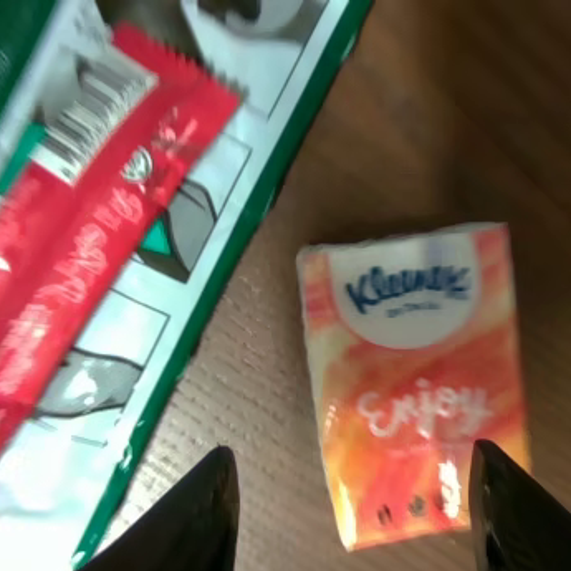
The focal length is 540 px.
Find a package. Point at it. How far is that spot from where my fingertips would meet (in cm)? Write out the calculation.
Where the fingertips would meet: at (343, 493), depth ≈ 9.5 cm
Package: at (406, 297), depth ≈ 12.6 cm
Ahead = object depth − fingertip depth = 12.6 − 9.5 = 3.1 cm
Right of the fingertips ≈ 1.5 cm
Down from the fingertips ≈ -3.5 cm
Distance = √(ahead² + right² + down²) = √(3.1² + 1.5² + (-3.5)²) = 4.9 cm
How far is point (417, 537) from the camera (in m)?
0.160
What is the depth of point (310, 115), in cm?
14.4
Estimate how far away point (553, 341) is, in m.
0.162
